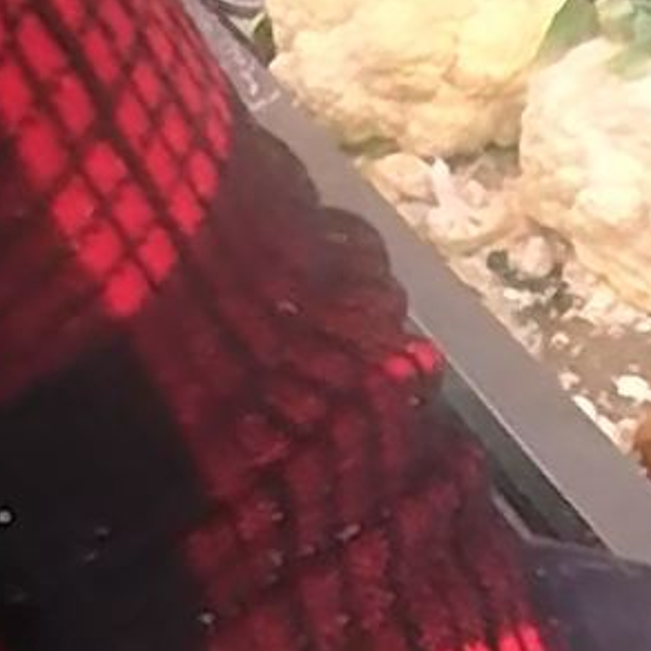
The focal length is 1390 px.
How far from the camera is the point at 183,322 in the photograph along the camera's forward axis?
27.9cm

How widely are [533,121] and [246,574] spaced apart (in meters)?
0.380

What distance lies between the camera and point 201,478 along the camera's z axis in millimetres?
300

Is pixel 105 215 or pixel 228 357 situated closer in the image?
pixel 105 215

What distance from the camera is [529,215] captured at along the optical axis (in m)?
0.697

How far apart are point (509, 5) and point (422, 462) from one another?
449 millimetres

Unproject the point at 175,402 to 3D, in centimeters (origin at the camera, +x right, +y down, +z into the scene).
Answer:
(-3.0, 1.5, 28.9)

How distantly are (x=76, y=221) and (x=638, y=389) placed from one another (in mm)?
421

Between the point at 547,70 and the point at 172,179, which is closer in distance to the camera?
the point at 172,179

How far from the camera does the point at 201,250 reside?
27.4 cm

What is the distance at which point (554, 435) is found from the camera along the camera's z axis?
20.13 inches

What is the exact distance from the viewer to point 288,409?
12.02 inches

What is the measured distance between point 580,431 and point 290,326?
24.3 centimetres

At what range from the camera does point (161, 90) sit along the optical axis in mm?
258

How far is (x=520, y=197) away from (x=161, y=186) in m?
0.449

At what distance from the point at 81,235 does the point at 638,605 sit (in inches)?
7.48

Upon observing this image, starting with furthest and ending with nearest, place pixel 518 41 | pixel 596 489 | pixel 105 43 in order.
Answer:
pixel 518 41 > pixel 596 489 > pixel 105 43

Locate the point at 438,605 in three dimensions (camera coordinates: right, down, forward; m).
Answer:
(0.024, 0.060, 0.304)

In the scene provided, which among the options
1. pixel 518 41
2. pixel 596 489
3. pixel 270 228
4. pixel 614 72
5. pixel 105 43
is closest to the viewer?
pixel 105 43

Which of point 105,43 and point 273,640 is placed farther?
point 273,640

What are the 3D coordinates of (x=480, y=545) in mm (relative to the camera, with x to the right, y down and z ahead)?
(36, 50, 321)

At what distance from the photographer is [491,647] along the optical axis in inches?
12.00

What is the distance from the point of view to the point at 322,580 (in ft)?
0.988
